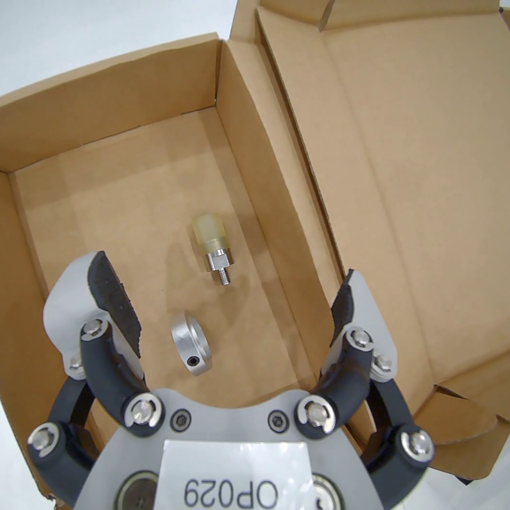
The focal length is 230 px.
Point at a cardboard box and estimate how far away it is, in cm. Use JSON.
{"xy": [87, 159], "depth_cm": 20.2}
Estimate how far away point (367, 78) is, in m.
0.175
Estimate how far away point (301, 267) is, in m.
0.166
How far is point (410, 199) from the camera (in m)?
0.173
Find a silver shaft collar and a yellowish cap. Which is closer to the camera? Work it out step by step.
Silver shaft collar: at (191, 348), depth ≈ 15.8 cm
Yellowish cap: at (212, 245), depth ≈ 18.9 cm
Depths: 15.8 < 18.9
Closer: silver shaft collar
